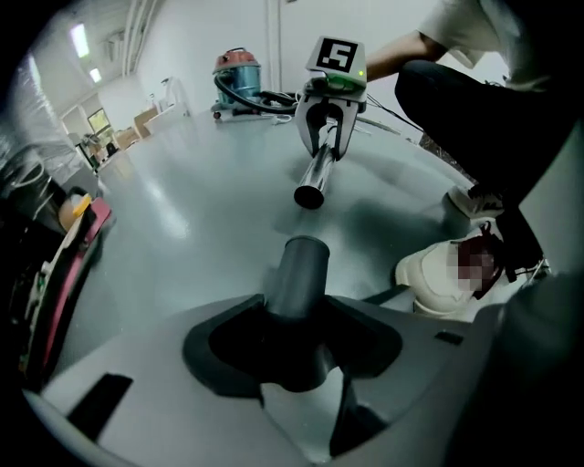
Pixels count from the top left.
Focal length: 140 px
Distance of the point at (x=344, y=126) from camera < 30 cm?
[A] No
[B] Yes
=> B
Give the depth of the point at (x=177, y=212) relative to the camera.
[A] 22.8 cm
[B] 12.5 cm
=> A
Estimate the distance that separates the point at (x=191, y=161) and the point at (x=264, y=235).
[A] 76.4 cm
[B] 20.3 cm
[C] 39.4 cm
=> C
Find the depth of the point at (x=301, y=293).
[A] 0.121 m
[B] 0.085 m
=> B
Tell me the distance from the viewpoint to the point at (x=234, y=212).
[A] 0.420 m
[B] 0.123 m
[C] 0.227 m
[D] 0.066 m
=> C
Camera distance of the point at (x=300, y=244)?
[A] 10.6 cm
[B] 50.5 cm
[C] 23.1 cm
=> A
